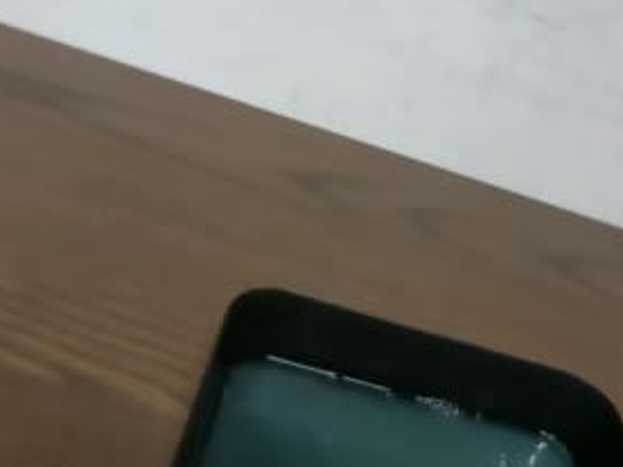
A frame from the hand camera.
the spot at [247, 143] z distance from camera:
55 centimetres.
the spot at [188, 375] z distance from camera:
34 centimetres.
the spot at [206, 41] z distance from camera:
59 centimetres.
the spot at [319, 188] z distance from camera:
52 centimetres.
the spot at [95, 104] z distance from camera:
53 centimetres.
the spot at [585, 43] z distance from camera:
55 centimetres.
